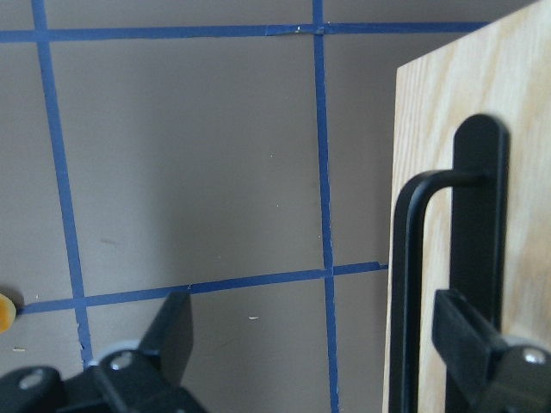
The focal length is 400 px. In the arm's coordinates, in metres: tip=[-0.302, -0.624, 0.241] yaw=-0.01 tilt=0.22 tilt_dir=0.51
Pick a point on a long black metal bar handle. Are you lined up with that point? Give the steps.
Long black metal bar handle: pixel (414, 198)
Going straight down, the gripper lands at: (254, 223)
Offset right in the picture ≈ 0.035 m
Offset up in the picture ≈ 0.041 m
Picture right, in the arm's axes = (cos(yaw), sin(yaw)) = (cos(-0.01), sin(-0.01)) = (1.000, -0.010)
Picture up, in the arm's axes = (-sin(yaw), cos(yaw)) = (0.010, 1.000)
Move = offset right × picture right + offset up × picture up = 0.035 × (1.000, -0.010) + 0.041 × (0.010, 1.000) = (0.035, 0.041) m
New position = tip + move = (-0.302, -0.624) + (0.035, 0.041) = (-0.267, -0.583) m
Length of the move = √(0.035² + 0.041²) = 0.054 m
Lined up (within 0.02 m)? 0.054 ≥ 0.02, so no
